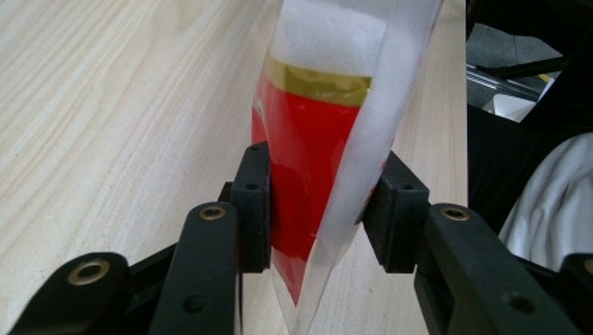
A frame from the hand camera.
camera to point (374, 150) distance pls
7.6 centimetres
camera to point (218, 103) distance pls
21.4 centimetres
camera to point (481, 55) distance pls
126.6 centimetres
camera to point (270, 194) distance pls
9.2 centimetres
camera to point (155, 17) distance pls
24.0 centimetres
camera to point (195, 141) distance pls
19.8 centimetres
